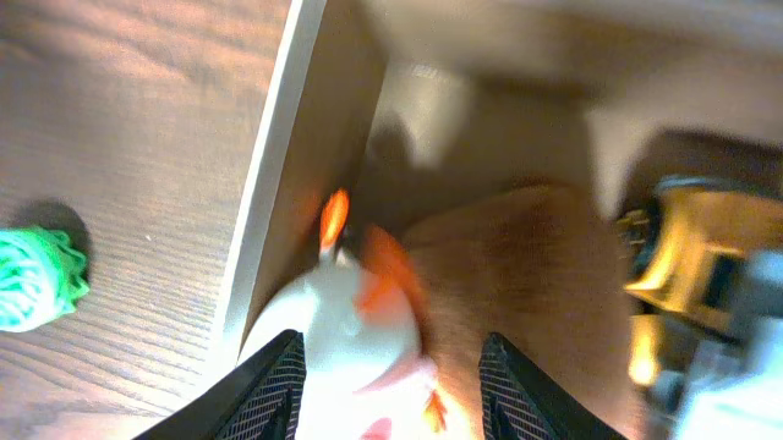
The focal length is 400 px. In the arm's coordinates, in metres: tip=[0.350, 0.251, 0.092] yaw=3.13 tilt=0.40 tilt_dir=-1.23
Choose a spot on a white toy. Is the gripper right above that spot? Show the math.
White toy: at (355, 330)
Spot straight below the gripper: (394, 342)
Gap right in the image ≈ -0.011 m
Gap up in the image ≈ 0.003 m
Image right, in the arm's axes = (cos(yaw), sin(yaw)) = (cos(3.13), sin(3.13)) = (-1.000, 0.012)
Image up, in the arm's axes = (-sin(yaw), cos(yaw)) = (-0.012, -1.000)
Move = gap right × image right + gap up × image up = -0.011 × (-1.000, 0.012) + 0.003 × (-0.012, -1.000) = (0.011, -0.003) m
Target = tip + move = (0.350, 0.251) + (0.011, -0.003) = (0.361, 0.248) m
Distance to move = √(0.011² + (-0.003)²) = 0.011 m
Lined up (within 0.02 m)? 0.011 < 0.02, so yes
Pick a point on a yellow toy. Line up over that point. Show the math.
Yellow toy: at (685, 264)
Spot straight below the gripper: (394, 342)
Gap right in the image ≈ 0.092 m
Gap up in the image ≈ 0.018 m
Image right, in the arm's axes = (cos(yaw), sin(yaw)) = (cos(3.13), sin(3.13)) = (-1.000, 0.012)
Image up, in the arm's axes = (-sin(yaw), cos(yaw)) = (-0.012, -1.000)
Move = gap right × image right + gap up × image up = 0.092 × (-1.000, 0.012) + 0.018 × (-0.012, -1.000) = (-0.092, -0.017) m
Target = tip + move = (0.350, 0.251) + (-0.092, -0.017) = (0.258, 0.234) m
Distance to move = √((-0.092)² + (-0.017)²) = 0.094 m
Lined up already (within 0.02 m)? 0.094 ≥ 0.02, so no
